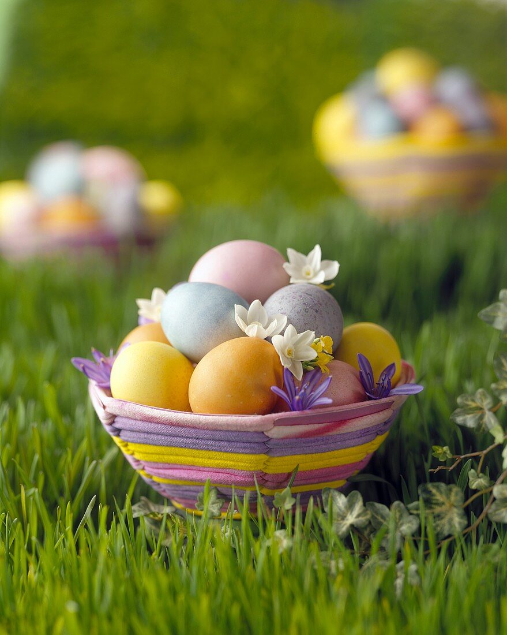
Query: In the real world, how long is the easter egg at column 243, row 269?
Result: 5.6 cm
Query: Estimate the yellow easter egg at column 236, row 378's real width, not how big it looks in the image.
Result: 4.1 cm
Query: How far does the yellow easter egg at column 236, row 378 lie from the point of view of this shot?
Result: 61.9 cm
